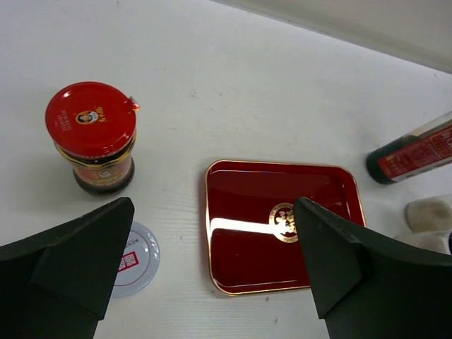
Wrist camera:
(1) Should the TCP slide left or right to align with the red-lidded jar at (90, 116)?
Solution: left
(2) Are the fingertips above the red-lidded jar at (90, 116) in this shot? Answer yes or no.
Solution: no
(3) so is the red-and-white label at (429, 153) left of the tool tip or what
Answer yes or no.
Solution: no
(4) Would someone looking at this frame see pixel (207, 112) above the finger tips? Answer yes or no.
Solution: yes
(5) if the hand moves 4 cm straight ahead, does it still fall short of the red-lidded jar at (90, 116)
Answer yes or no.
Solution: yes
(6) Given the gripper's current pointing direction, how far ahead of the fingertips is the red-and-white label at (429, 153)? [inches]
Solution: 6.9 in
